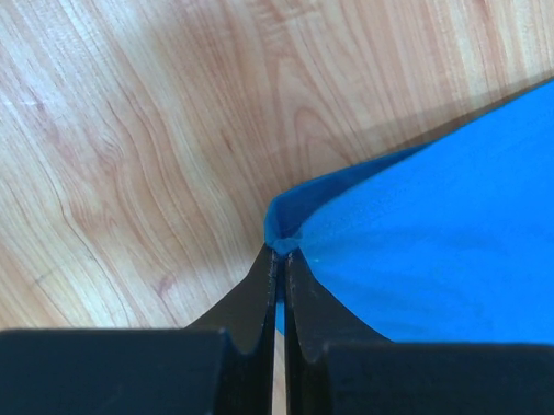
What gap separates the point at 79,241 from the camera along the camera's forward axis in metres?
0.152

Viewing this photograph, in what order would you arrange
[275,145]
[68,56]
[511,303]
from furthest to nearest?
1. [511,303]
2. [275,145]
3. [68,56]

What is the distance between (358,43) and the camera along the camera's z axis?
15.8 cm

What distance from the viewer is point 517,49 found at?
17.5cm

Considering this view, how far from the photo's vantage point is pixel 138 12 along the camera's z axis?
0.448ft

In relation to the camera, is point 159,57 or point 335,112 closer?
point 159,57

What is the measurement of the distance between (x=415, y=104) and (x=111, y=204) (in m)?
0.123

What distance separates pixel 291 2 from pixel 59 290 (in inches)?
5.19

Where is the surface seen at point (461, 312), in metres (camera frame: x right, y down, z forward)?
(0.088, 0.050, 0.203)

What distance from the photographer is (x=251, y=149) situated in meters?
0.159

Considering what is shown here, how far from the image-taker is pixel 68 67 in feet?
0.446

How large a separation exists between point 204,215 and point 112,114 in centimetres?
4.8

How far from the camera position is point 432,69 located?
0.168 meters

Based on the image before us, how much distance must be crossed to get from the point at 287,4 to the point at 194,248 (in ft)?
0.310

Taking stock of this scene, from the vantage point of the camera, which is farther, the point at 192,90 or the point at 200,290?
the point at 200,290

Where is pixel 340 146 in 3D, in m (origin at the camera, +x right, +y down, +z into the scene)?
(0.025, -0.024, 0.168)

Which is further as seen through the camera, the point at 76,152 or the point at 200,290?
the point at 200,290

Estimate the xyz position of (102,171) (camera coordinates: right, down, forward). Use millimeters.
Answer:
(-60, -13, 148)

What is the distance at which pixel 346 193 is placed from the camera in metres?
0.167

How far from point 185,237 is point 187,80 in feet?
0.187

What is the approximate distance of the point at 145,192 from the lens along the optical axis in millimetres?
153

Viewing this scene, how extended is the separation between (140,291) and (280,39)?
4.20 inches

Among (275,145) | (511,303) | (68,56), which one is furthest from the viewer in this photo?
(511,303)
